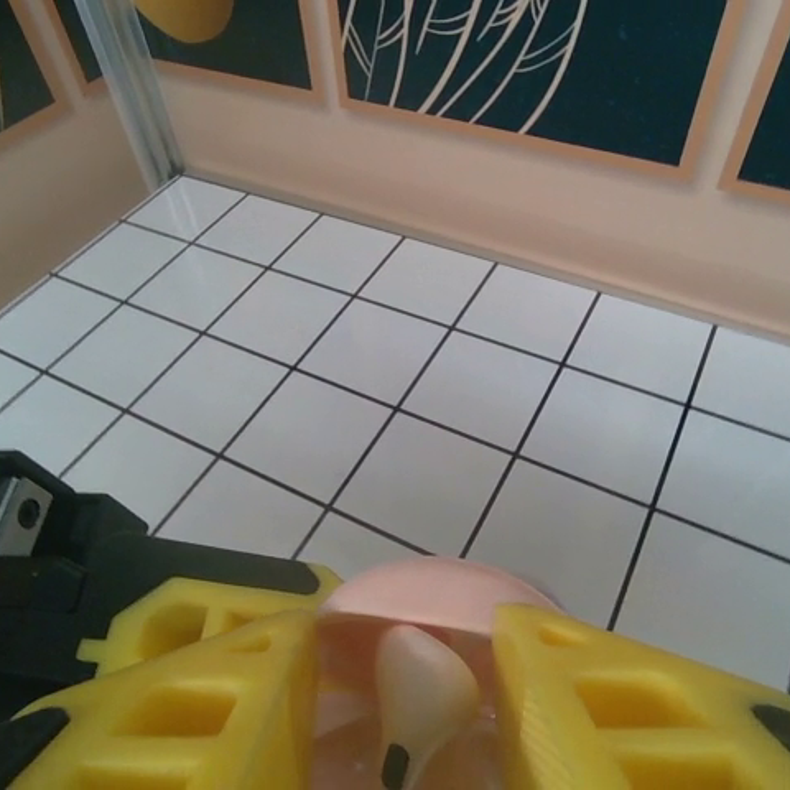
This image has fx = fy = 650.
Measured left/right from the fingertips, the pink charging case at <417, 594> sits 0.002 m to the right.
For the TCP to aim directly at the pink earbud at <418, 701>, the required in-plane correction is 0.002 m to the right and 0.003 m down.
